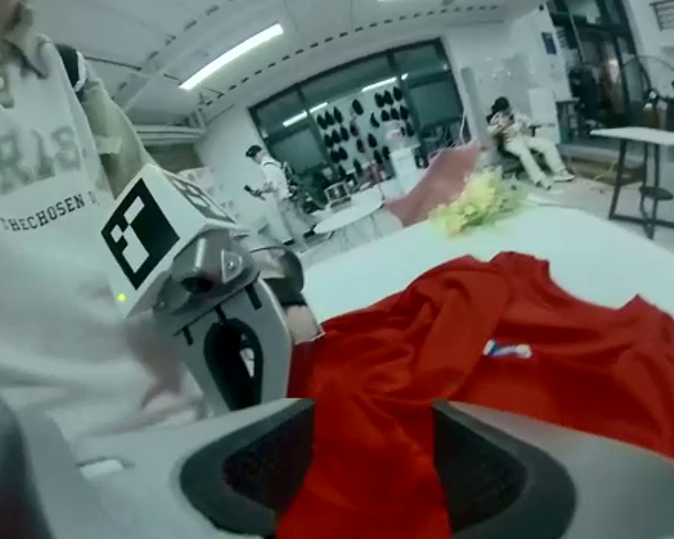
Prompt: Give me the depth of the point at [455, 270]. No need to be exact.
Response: 0.3 m

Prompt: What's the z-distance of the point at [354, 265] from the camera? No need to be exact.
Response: 0.5 m

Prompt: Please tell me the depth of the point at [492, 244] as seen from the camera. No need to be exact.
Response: 0.3 m

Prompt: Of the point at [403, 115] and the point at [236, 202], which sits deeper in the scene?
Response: The point at [236, 202]

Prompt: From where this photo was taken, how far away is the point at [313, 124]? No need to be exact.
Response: 3.8 m

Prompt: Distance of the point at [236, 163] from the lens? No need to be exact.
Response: 3.9 m

